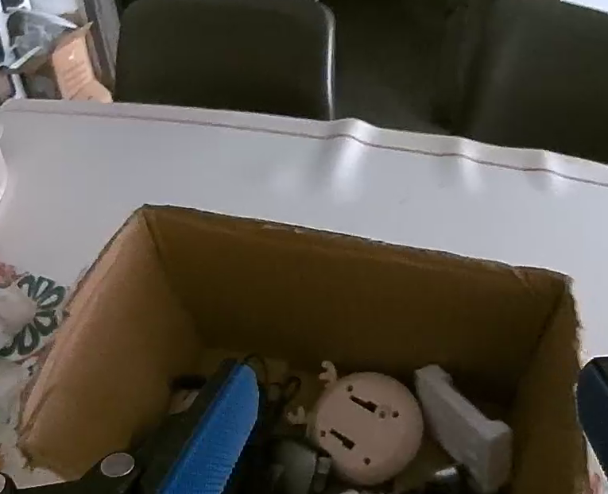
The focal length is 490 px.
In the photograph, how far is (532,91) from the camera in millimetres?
620

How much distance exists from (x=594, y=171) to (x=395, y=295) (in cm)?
36.9

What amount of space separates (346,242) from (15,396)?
1.104 ft

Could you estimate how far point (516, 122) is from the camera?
2.128 feet

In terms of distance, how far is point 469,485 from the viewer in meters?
0.249

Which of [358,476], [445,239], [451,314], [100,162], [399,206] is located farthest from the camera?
[100,162]

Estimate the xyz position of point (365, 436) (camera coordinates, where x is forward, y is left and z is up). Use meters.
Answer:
(0.276, -0.033, -0.113)

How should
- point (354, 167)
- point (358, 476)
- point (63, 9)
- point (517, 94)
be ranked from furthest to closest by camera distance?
point (63, 9) > point (517, 94) > point (354, 167) > point (358, 476)

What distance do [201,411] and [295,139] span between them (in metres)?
0.486

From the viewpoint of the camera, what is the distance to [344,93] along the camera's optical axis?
1.900m

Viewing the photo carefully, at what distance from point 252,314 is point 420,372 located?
11.0cm

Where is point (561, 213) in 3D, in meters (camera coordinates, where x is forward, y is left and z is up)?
(0.438, -0.254, 0.033)

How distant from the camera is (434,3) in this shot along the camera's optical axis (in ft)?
8.298

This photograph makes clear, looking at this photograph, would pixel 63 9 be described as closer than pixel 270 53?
No

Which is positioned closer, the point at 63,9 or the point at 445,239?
the point at 445,239

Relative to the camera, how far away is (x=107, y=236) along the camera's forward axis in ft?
1.579

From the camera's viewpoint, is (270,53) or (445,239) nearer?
(445,239)

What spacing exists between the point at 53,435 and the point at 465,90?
692mm

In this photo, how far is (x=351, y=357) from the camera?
0.309 m

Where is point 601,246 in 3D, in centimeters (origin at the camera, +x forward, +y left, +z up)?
(40.3, -27.9, -0.1)

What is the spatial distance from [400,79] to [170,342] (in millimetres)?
1864

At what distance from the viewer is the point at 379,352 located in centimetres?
29.3

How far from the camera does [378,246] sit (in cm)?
23.1
